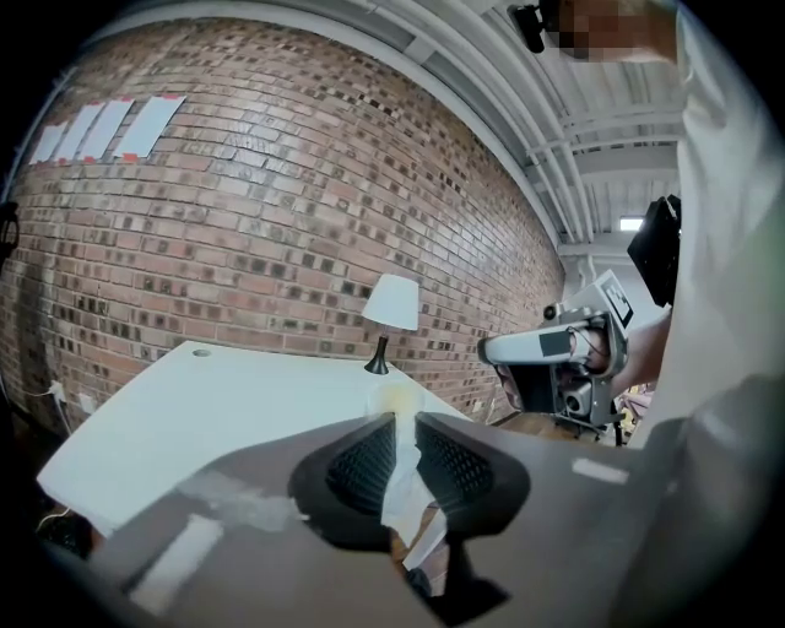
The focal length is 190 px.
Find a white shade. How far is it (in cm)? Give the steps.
Location: (394, 304)
Opposite edges: (389, 324), (401, 278)
Size in pixels = √((401 - 389)² + (324 - 278)²) = 48 px
True size ≈ 16.5 cm
Distance = focal length · true size / size in pixels = 190 · 16.5 / 48 = 65.3 cm
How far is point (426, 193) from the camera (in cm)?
82.7
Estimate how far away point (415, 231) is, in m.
0.83
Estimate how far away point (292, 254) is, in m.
0.58
